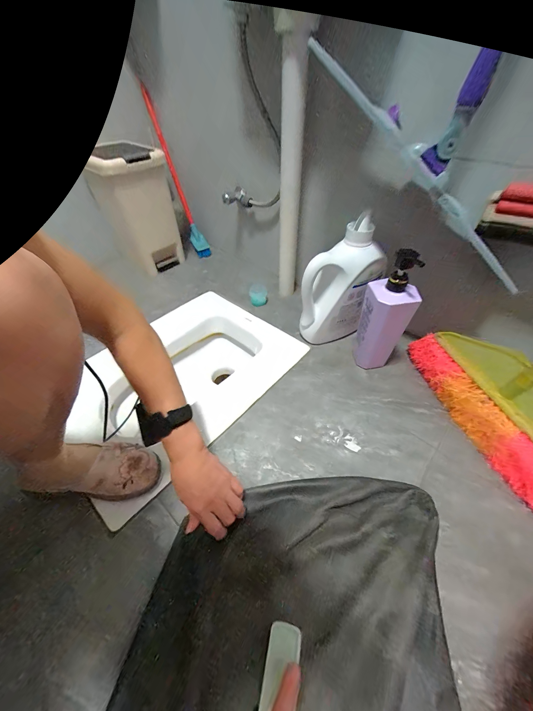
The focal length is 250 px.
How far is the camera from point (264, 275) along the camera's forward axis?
978mm

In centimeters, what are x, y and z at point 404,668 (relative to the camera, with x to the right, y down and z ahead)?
(15.7, 35.7, 28.9)

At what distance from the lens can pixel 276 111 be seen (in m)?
0.619

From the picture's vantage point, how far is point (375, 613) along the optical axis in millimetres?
319

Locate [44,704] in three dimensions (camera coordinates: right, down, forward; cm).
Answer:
(-26.2, 41.2, 29.9)

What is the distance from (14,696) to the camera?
0.299 m

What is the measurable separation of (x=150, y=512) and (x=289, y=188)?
872mm

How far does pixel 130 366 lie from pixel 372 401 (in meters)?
0.482

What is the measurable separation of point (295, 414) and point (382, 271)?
36.0cm

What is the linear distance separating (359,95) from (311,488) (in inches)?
26.14

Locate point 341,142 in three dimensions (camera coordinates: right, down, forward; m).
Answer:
(0.164, -0.464, 0.551)

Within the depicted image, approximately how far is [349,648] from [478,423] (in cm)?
41.6

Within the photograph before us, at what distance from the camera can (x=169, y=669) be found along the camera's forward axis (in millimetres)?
322

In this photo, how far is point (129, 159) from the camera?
0.721m

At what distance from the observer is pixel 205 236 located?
106.0cm

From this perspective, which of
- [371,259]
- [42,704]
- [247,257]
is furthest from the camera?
[247,257]

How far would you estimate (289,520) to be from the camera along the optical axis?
0.402 m

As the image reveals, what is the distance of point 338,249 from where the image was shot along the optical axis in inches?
22.12

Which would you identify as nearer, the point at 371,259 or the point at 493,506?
the point at 493,506

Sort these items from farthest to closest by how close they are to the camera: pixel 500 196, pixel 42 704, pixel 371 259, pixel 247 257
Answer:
pixel 247 257 → pixel 371 259 → pixel 500 196 → pixel 42 704

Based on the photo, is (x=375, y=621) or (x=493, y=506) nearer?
(x=375, y=621)

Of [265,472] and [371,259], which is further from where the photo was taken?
[371,259]

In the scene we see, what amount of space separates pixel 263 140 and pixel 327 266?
0.444m
